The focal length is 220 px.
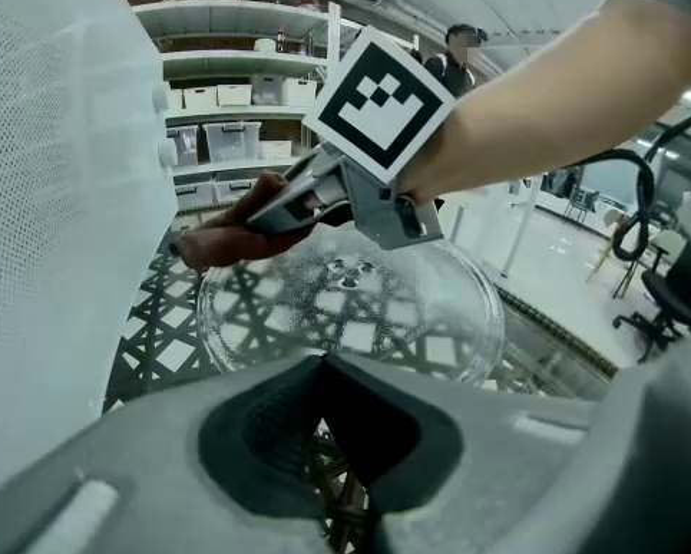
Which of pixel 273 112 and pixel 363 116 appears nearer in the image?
pixel 363 116

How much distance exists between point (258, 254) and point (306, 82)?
1820mm

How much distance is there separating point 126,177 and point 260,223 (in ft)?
0.406

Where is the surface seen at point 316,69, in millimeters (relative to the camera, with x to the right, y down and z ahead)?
(-207, -1760, 1356)

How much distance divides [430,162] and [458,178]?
24mm

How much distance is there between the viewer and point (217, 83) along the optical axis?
1.308m

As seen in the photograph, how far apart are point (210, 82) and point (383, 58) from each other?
2.364 meters

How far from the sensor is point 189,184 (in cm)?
128.1

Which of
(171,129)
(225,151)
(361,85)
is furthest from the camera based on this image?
(225,151)

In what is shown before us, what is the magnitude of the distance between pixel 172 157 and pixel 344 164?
261 millimetres

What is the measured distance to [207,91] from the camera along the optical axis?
980 millimetres

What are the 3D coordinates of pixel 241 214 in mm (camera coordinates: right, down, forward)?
(-98, -58, 184)

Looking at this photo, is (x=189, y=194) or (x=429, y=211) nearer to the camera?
(x=429, y=211)

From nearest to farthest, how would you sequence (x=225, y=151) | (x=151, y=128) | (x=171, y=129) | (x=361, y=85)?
(x=361, y=85)
(x=151, y=128)
(x=171, y=129)
(x=225, y=151)

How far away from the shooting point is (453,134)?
110 mm

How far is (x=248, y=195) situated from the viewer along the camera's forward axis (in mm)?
178

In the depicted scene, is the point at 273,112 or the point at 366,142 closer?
the point at 366,142

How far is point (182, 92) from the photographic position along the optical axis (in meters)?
0.912

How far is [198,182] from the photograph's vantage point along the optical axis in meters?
1.322

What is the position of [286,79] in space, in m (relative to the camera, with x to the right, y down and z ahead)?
(-0.412, -1.463, 1.189)

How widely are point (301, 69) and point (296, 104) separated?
0.448m

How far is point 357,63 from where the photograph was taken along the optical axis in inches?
3.17

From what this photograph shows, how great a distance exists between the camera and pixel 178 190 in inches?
49.09
